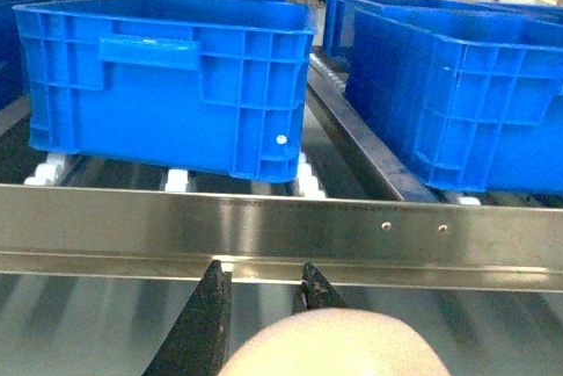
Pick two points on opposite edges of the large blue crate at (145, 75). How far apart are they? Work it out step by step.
Real size ~ 29.2 cm
Opposite edges: (28, 62), (304, 94)
Size in pixels = sqrt((304 - 28)**2 + (94 - 62)**2) = 278 px
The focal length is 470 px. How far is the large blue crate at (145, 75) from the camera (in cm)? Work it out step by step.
Distance from the camera = focal length * real size / size in pixels = 470 * 29.2 / 278 = 49.4 cm
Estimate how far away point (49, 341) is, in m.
0.715
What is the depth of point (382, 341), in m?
0.069
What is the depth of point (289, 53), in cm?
44.2
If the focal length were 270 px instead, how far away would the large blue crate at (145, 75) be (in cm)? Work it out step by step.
Distance from the camera = focal length * real size / size in pixels = 270 * 29.2 / 278 = 28.4 cm
